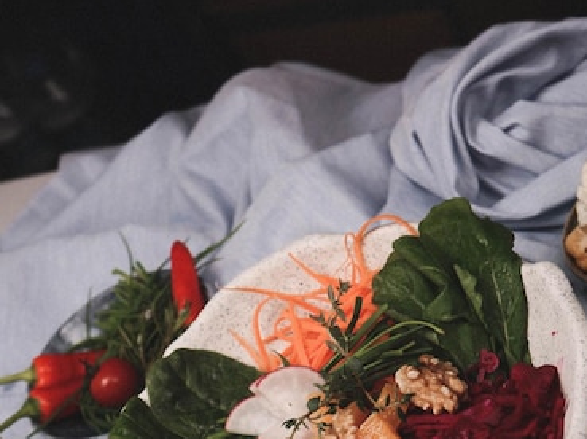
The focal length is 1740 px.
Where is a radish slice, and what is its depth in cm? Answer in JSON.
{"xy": [277, 407], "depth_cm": 83.6}
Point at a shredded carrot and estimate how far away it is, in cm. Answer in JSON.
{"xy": [314, 307], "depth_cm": 88.5}
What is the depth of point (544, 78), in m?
1.008
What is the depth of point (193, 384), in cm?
87.2
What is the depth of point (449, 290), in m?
0.831
